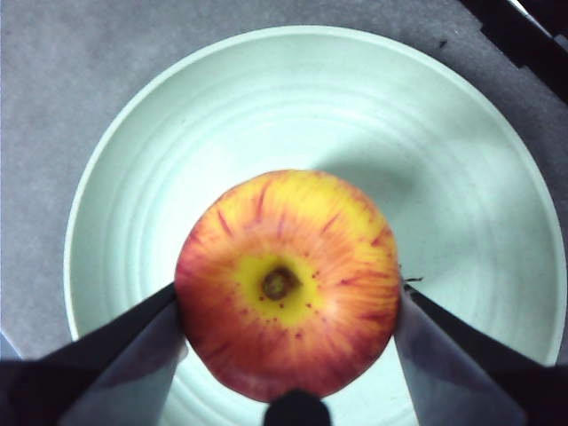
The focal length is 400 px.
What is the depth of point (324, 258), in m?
0.107
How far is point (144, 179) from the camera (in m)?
0.192
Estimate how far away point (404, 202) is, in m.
0.176
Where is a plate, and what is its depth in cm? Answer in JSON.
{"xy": [350, 104], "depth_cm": 17.5}
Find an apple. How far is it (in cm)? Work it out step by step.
Pixel: (287, 270)
Edges: (177, 292), (398, 277)
Size in pixels = √((398 − 177)² + (292 − 277)²) = 222 px
Actual size ≈ 6.2 cm
Depth = focal length × actual size ÷ size in pixels = 400 × 6.2 ÷ 222 = 11.2 cm
